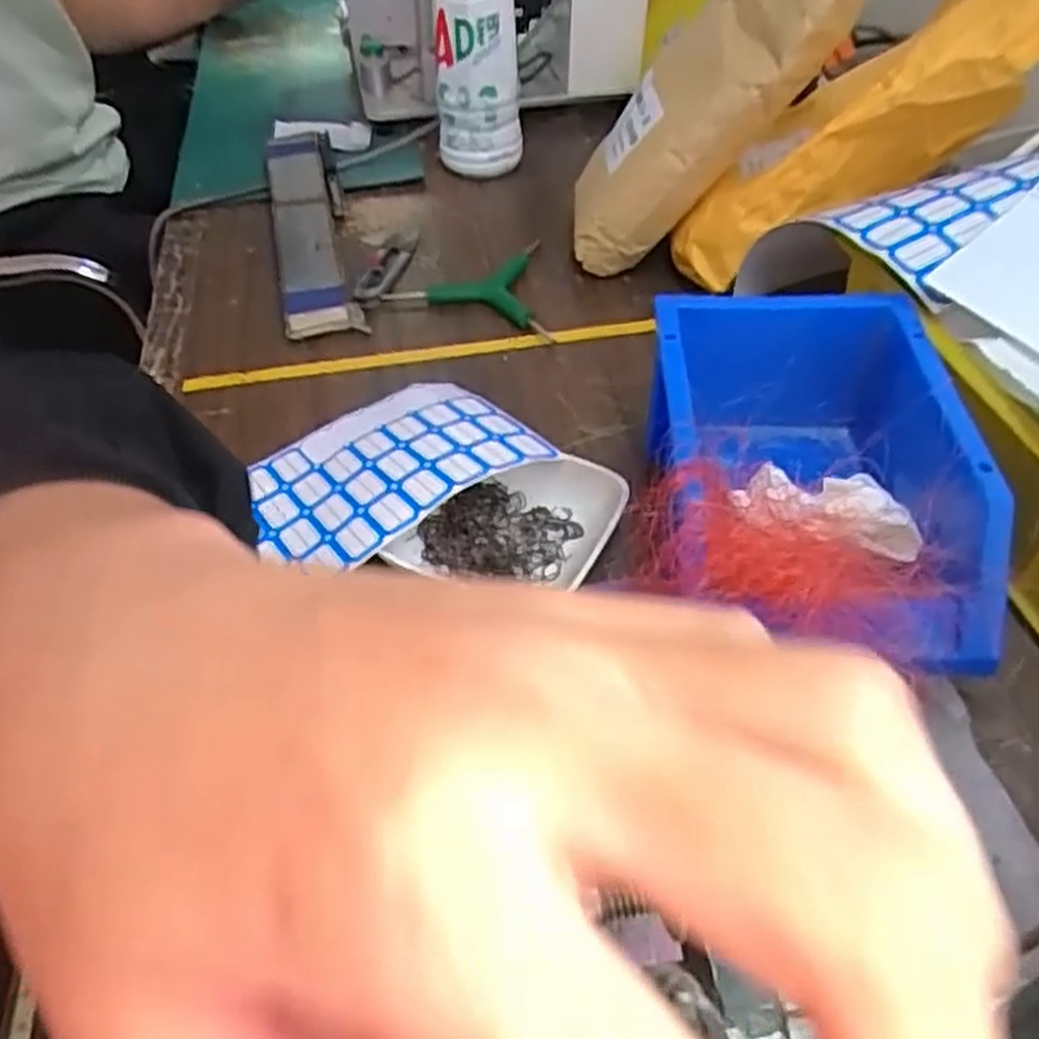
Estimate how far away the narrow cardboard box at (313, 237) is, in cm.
61.8
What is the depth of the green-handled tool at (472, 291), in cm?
56.1
